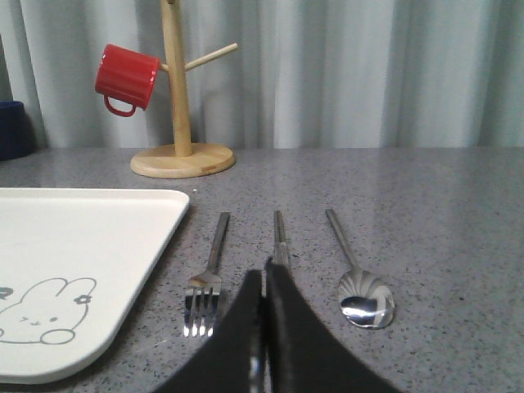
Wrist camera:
Input: Taking min over x of the image's centre point and the silver spoon located at (366, 303), which would be picked, the centre or the object?
Output: the centre
Input: Is the silver spoon located at (366, 303) most distant from the right or left edge of the photo?
Output: left
Input: If the image were flipped only top to bottom, which side of the slim utensil handle located at (330, 212) would the fork located at (205, 286) be on, right or left?
Output: left
Input: If a conveyor moved the slim utensil handle located at (330, 212) sideways until it reached the gripper, would it carry the slim utensil handle located at (330, 212) left or right in the camera image?
Output: left
Input: In 'the slim utensil handle located at (330, 212) is ___ the camera than the fork located at (205, 286)', which phrase, farther from or closer to, would make the sentence right?
Output: farther from
